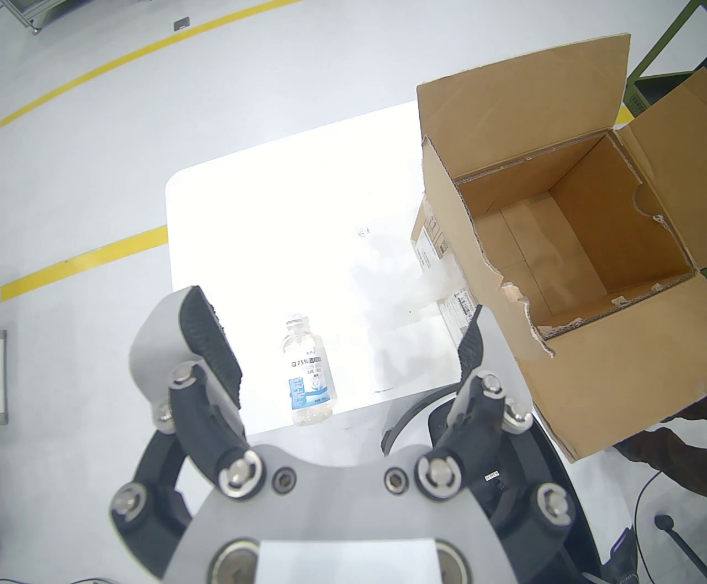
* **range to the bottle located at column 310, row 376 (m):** 0.422
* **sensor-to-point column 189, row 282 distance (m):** 0.491
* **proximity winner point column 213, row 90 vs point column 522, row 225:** point column 522, row 225
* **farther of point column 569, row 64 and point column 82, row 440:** point column 82, row 440
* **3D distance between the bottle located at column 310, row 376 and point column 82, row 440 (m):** 0.503
